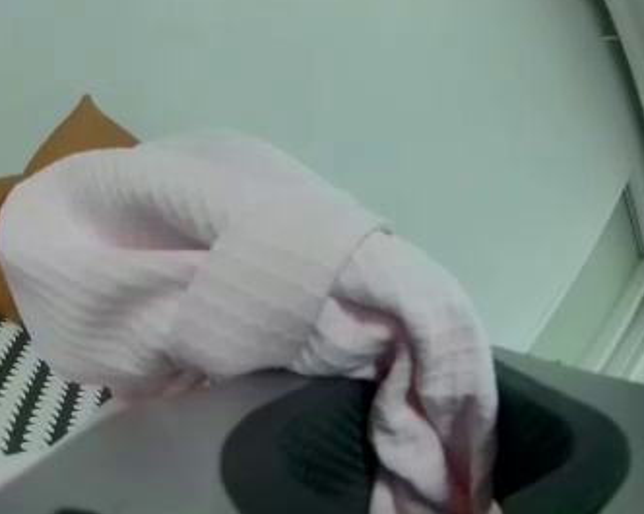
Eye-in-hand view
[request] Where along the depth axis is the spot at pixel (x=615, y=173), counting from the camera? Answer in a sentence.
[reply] Measured from the camera, the spot at pixel (x=615, y=173) is 108.2 cm away.
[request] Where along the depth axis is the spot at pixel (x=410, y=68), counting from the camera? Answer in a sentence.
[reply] Measured from the camera, the spot at pixel (x=410, y=68) is 75.3 cm away.
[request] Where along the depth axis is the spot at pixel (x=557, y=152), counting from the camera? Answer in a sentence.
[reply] Measured from the camera, the spot at pixel (x=557, y=152) is 95.1 cm away.
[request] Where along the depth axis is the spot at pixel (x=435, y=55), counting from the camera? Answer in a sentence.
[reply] Measured from the camera, the spot at pixel (x=435, y=55) is 74.3 cm away.
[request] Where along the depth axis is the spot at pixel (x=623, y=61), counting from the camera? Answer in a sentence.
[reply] Measured from the camera, the spot at pixel (x=623, y=61) is 82.2 cm away.
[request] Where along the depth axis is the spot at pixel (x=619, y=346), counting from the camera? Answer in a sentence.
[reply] Measured from the camera, the spot at pixel (x=619, y=346) is 223.2 cm away.
